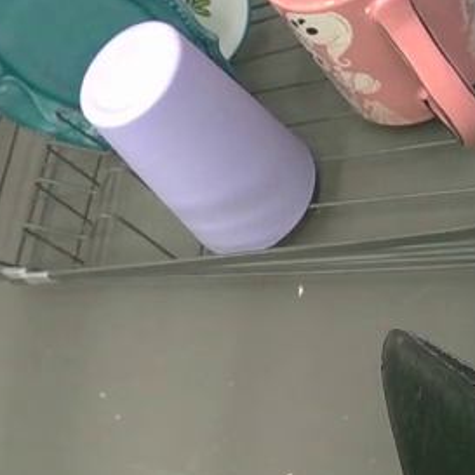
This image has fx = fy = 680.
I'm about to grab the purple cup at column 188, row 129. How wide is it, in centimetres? Somewhere near 7.0 centimetres.
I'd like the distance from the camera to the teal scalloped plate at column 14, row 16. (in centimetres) Approximately 41.3 centimetres.
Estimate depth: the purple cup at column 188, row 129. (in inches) 12.8 inches, roughly.
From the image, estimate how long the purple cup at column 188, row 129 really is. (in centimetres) 14.3 centimetres.
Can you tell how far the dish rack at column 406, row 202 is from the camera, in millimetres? Approximately 393 millimetres.
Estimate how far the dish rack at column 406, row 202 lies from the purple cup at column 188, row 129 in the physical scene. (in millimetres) Estimated: 145 millimetres.
